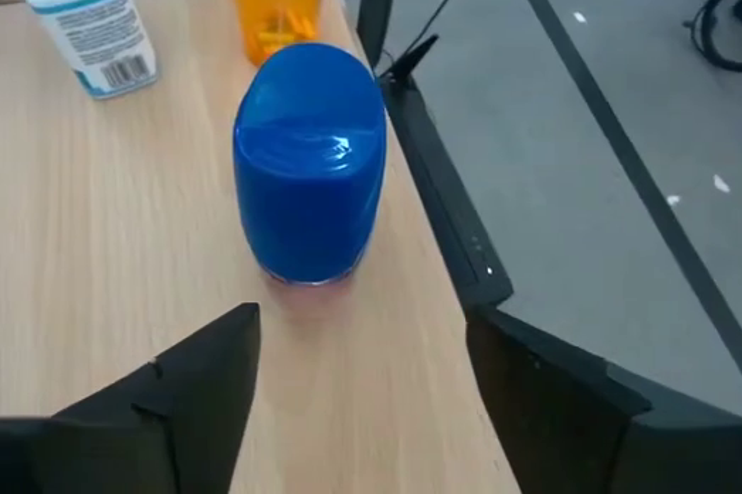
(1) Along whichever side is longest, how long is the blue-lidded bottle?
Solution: ~0.072 m
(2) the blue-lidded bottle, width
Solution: ~0.038 m
